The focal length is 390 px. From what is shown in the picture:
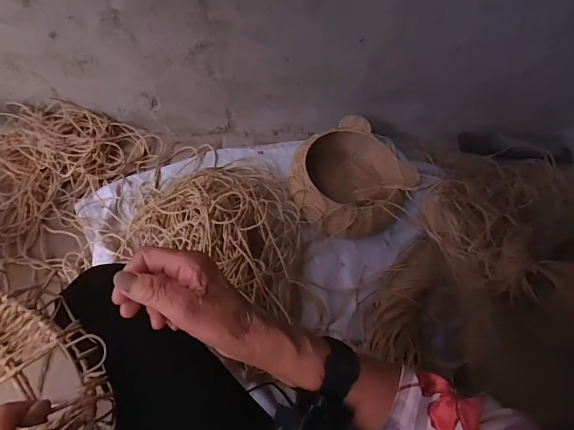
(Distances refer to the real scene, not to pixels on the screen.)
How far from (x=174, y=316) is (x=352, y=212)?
0.76 m

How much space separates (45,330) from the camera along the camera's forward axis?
33.0 cm

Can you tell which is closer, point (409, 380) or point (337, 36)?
point (409, 380)

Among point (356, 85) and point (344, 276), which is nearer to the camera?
point (344, 276)

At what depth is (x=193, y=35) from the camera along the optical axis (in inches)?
37.18

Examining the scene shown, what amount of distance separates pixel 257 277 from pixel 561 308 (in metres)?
0.78

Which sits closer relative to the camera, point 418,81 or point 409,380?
point 409,380

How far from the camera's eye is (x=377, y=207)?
3.266 feet

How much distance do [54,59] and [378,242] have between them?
98.5 centimetres

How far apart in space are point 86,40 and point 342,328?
3.071 ft

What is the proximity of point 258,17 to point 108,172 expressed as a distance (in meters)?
0.59

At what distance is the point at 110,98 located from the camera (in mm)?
1103

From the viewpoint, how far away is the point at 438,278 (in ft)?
3.18

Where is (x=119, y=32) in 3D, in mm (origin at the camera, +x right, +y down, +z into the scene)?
(-410, -446, 931)

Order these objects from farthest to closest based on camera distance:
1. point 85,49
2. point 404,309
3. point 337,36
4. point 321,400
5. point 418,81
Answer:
1. point 418,81
2. point 337,36
3. point 85,49
4. point 404,309
5. point 321,400

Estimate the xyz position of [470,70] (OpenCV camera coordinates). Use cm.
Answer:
(63.7, -50.4, 139.1)

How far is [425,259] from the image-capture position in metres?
1.00

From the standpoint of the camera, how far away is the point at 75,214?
101.0cm

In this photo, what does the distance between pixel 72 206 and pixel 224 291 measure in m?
0.90

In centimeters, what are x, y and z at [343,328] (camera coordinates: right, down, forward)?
(13.4, 27.1, 93.7)

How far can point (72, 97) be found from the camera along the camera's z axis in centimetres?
107.0

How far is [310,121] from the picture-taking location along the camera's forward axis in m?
1.27

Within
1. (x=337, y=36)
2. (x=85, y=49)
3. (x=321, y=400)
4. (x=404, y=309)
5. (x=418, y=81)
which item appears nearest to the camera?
(x=321, y=400)
